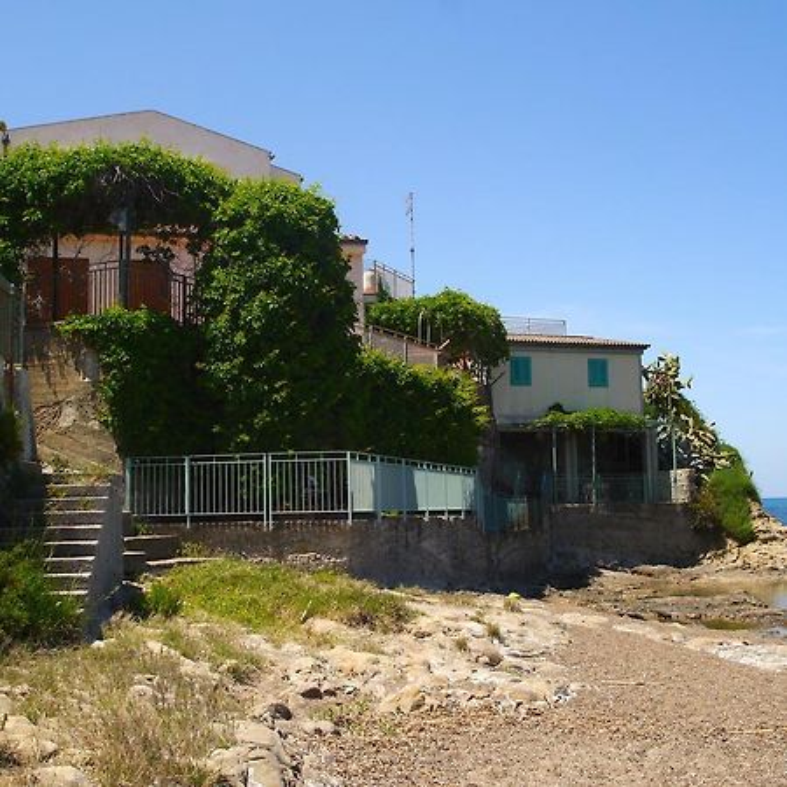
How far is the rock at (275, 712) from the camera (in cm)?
1021.5
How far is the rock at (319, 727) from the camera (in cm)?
1022.7
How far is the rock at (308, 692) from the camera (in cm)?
1154.7
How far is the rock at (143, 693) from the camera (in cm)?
955.1
